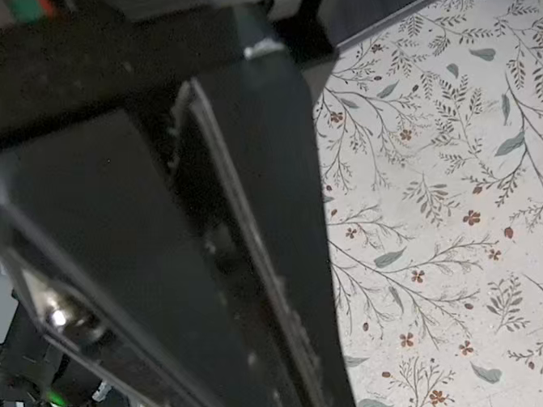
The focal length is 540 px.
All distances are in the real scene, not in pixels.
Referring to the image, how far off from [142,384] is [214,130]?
0.183 feet

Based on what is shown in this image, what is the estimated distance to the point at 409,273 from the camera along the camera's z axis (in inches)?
20.32

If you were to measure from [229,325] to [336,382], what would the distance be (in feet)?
0.068

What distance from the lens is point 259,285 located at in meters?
0.091

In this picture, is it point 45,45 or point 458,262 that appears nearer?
point 45,45

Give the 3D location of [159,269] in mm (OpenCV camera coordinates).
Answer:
(-16, 10, 83)

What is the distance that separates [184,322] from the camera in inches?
3.28

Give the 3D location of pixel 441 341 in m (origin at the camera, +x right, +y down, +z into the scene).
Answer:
(0.155, 0.117, 0.468)

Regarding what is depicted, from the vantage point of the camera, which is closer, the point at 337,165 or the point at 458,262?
the point at 458,262

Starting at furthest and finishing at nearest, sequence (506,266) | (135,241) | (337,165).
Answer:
(337,165)
(506,266)
(135,241)

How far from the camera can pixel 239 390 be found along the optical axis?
3.34 inches

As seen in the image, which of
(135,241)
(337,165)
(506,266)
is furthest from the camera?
(337,165)

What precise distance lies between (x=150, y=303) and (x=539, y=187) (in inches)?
20.41

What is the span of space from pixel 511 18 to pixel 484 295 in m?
0.344

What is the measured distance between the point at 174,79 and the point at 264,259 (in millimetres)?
29

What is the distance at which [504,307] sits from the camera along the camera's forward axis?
463mm

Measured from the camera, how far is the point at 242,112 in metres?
0.091

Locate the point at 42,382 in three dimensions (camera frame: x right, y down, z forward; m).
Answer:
(-0.185, 0.142, 0.478)

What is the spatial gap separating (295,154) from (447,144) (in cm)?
52.6

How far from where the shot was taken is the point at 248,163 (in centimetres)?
9.0

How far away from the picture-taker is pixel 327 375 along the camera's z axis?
9.0 centimetres

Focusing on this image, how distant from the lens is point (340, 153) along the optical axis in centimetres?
62.9

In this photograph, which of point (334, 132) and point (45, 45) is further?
point (334, 132)
